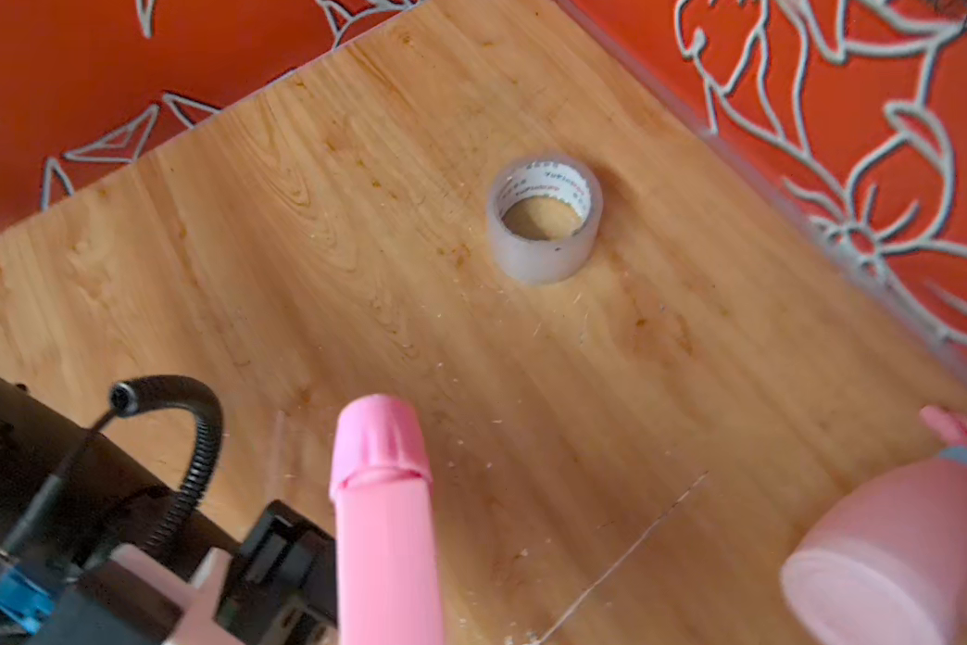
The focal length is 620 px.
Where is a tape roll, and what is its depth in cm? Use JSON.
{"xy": [533, 259], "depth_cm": 50.4}
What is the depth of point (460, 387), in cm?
49.7
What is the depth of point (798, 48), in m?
0.475
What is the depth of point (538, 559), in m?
0.437
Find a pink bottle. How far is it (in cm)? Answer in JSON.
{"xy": [885, 572], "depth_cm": 32.9}
